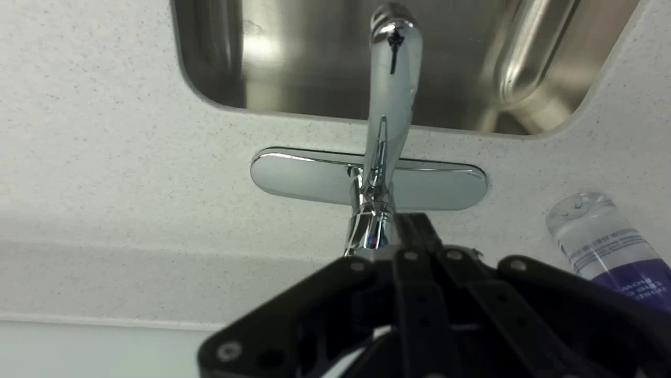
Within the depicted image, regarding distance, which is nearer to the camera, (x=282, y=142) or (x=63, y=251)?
(x=282, y=142)

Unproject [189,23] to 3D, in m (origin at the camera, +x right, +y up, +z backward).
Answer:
(-0.143, 0.161, -0.374)

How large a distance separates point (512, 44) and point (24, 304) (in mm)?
626

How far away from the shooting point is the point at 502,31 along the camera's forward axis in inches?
18.38

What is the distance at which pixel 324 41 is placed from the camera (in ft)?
1.575

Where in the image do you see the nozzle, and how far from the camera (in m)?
(394,89), 0.202 m

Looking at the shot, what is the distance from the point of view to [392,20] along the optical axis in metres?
0.180

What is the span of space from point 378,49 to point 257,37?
1.088 feet

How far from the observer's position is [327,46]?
48.2cm

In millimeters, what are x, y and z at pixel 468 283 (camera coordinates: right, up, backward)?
(36, -26, -107)

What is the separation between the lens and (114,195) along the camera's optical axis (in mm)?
434

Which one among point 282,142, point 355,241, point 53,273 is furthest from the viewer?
point 53,273

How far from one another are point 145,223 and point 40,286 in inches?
4.99

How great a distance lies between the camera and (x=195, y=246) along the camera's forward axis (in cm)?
48.6

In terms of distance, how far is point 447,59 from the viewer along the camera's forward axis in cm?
49.3

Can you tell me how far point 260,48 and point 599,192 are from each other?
1.425 feet

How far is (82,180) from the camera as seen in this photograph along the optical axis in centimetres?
42.1

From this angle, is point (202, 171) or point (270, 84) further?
point (270, 84)
